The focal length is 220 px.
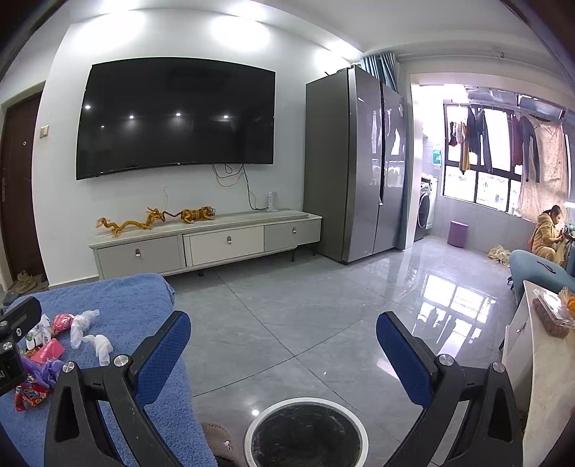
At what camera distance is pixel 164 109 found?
3.660ft

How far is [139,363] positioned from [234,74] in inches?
74.76

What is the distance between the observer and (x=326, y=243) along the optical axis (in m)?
1.941

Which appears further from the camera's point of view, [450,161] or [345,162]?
[450,161]

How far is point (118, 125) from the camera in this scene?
965 millimetres

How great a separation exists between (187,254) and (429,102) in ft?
13.424

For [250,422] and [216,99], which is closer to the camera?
[250,422]

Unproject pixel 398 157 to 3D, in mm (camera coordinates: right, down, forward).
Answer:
(1139, -926, 1851)

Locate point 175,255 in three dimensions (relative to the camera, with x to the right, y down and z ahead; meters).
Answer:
(-0.680, 0.031, 1.278)

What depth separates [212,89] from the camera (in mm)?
1245

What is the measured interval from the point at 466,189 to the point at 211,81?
144.77 inches

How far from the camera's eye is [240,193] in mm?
1729

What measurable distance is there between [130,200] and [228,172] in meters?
0.777

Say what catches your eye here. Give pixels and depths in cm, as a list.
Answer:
- round white-rimmed bin (306,435): 38.1 cm

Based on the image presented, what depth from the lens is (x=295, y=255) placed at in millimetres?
2002

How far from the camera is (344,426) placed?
13.70 inches

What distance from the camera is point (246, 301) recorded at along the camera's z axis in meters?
1.262

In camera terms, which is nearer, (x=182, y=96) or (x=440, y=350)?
(x=440, y=350)
